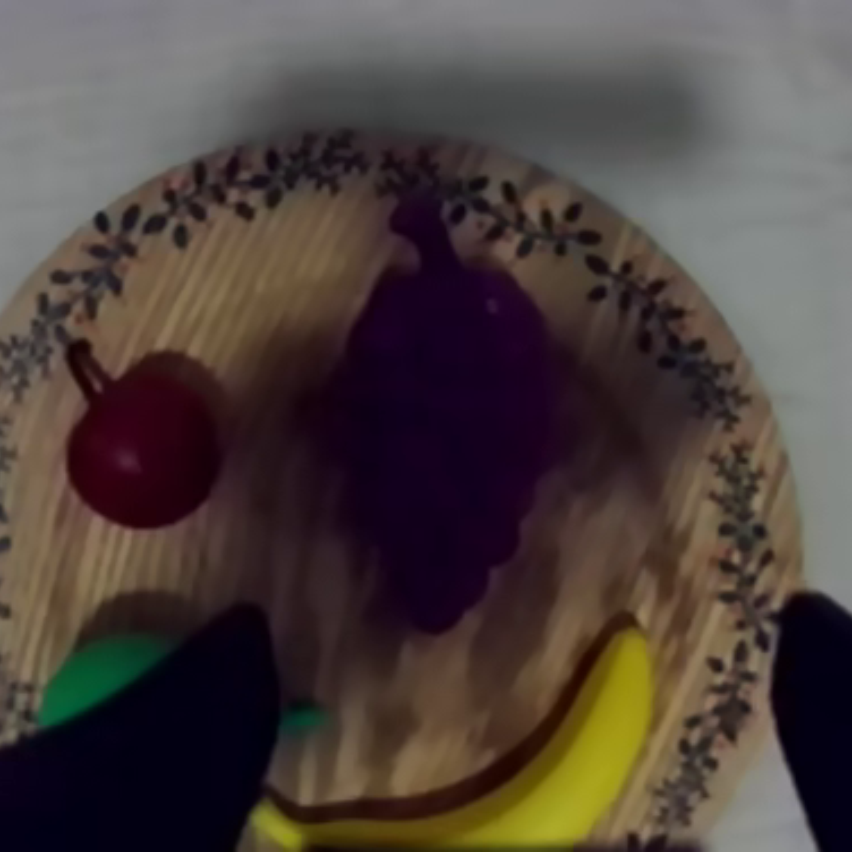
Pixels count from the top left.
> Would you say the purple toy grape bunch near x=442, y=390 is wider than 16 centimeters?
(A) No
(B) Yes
(A) No
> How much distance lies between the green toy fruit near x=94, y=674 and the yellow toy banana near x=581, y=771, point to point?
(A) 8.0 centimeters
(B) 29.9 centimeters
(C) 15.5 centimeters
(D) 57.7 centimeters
(C) 15.5 centimeters
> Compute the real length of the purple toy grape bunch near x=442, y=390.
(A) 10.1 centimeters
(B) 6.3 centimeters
(A) 10.1 centimeters
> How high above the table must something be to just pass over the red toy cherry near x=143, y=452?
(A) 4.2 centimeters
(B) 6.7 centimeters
(A) 4.2 centimeters
